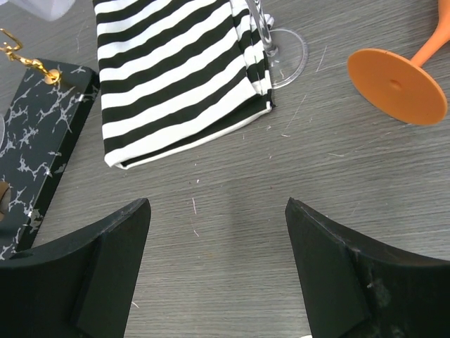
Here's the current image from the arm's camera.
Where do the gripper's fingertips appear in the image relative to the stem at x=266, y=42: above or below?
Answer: below
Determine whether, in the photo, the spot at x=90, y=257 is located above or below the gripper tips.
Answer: below
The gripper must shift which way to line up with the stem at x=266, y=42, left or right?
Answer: right
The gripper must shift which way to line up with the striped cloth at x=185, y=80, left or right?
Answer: left
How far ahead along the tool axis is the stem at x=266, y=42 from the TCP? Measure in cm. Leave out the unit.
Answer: 17.5
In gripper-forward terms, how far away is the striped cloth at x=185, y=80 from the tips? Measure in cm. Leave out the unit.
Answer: 18.9
